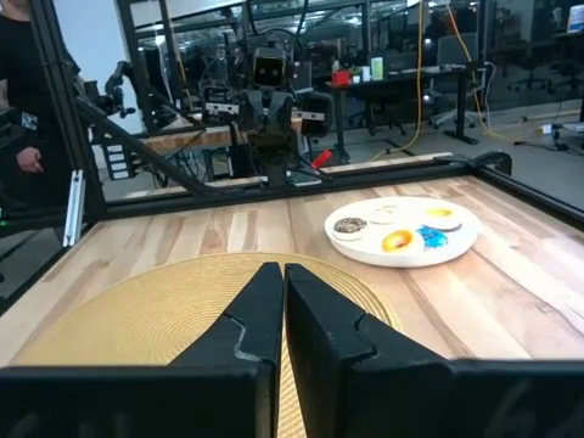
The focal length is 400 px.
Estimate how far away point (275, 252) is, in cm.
54.6
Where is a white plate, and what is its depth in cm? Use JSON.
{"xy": [363, 250], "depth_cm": 48.0}
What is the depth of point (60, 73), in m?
0.682
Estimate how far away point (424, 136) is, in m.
4.839
